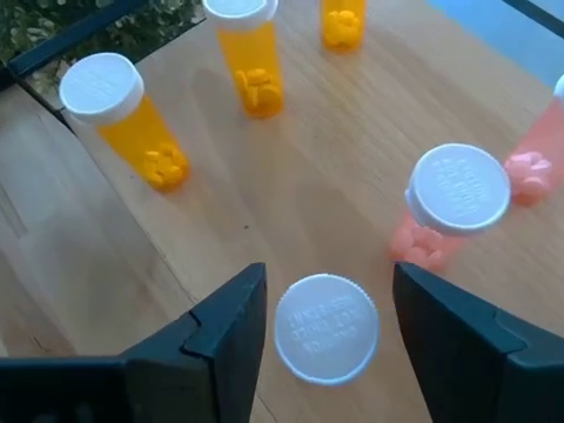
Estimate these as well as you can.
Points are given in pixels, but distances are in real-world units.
spatial distance point (x=131, y=302) to point (x=396, y=340): 0.24 metres
point (x=326, y=180) camera depth: 0.17 metres
excess range of point (x=131, y=302) relative to point (x=528, y=200): 0.16 metres
